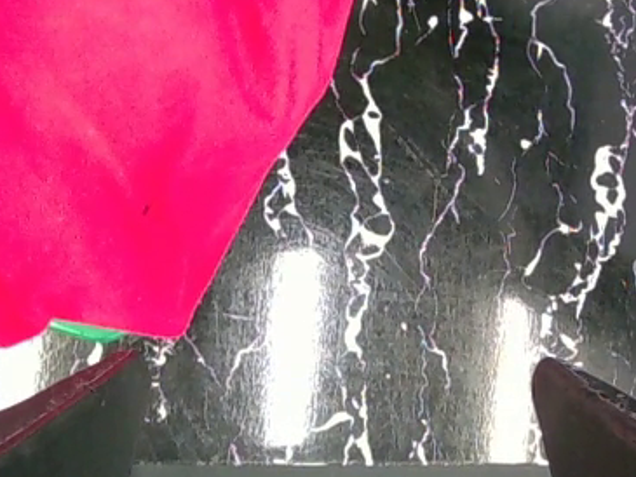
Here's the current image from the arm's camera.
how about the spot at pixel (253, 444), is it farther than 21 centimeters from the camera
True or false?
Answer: True
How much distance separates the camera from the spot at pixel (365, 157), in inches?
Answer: Roughly 15.2 inches
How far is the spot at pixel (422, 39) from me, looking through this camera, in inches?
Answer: Roughly 15.5 inches
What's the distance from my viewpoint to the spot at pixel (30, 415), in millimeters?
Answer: Roughly 104 millimeters
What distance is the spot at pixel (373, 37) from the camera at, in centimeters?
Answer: Roughly 38.8 centimeters
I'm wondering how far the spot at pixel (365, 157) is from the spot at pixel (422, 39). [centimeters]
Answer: Roughly 7.7 centimeters
